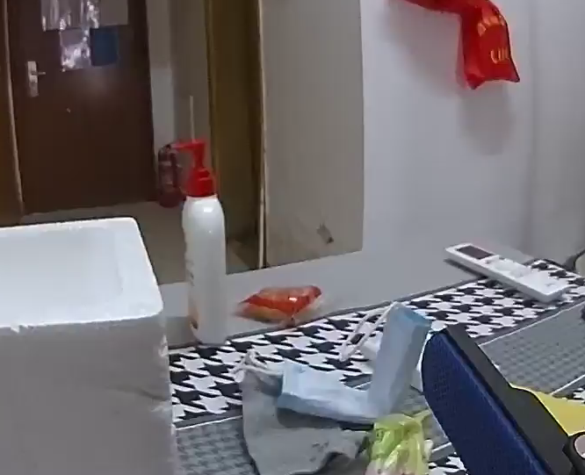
* **point 243,111 or point 363,87 farther away:** point 243,111
* **depth reading for point 472,107:** 1.7 meters
* **Euclidean point 243,111–point 363,87:** 1.5 meters
* **nearest pick (point 198,167, point 248,42):** point 198,167
* **point-to-point distance point 248,42–point 198,167:** 2.6 meters
